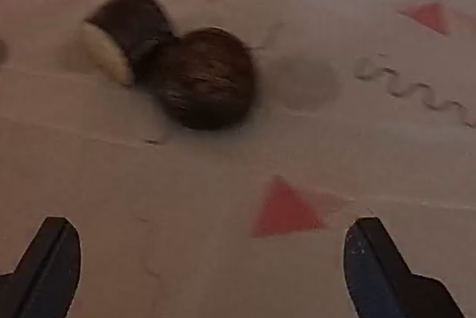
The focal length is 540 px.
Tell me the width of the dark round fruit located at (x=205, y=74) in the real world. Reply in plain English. Close to 0.040 metres.
